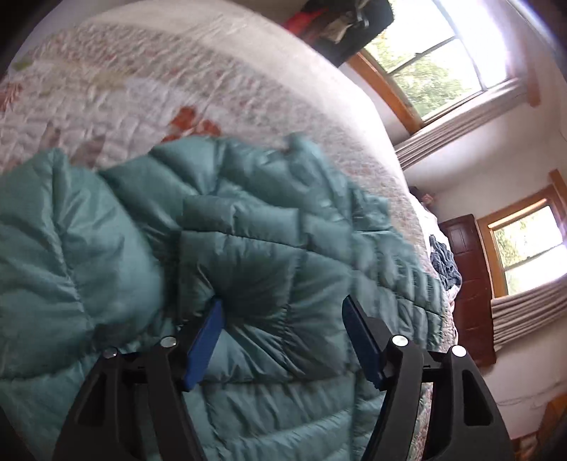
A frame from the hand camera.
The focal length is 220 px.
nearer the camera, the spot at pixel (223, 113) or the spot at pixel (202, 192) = the spot at pixel (202, 192)
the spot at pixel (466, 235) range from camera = 198.8 cm
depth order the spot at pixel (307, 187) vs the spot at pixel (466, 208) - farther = the spot at pixel (466, 208)
